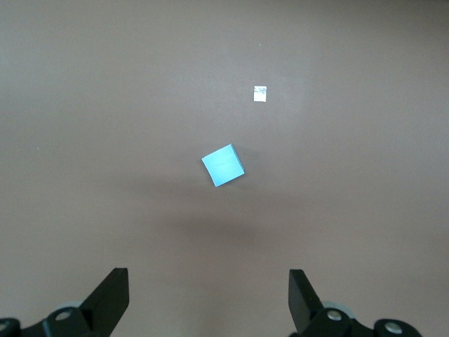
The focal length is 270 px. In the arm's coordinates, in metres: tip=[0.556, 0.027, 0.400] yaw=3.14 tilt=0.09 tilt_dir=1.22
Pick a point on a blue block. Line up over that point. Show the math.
Blue block: pixel (223, 165)
Spot straight below the gripper: (226, 172)
Gap right in the picture ≈ -0.006 m
Gap up in the picture ≈ 0.014 m
Picture right, in the arm's axes = (cos(yaw), sin(yaw)) = (cos(3.14), sin(3.14)) = (-1.000, 0.002)
Picture up, in the arm's axes = (-sin(yaw), cos(yaw)) = (-0.002, -1.000)
Move = gap right * picture right + gap up * picture up = -0.006 * (-1.000, 0.002) + 0.014 * (-0.002, -1.000) = (0.006, -0.014) m
Target = tip + move = (0.556, 0.027) + (0.006, -0.014) = (0.562, 0.013) m
Distance to move = sqrt(0.006^2 + (-0.014)^2) = 0.015 m
Lined up already (within 0.02 m)? 0.015 < 0.02, so yes
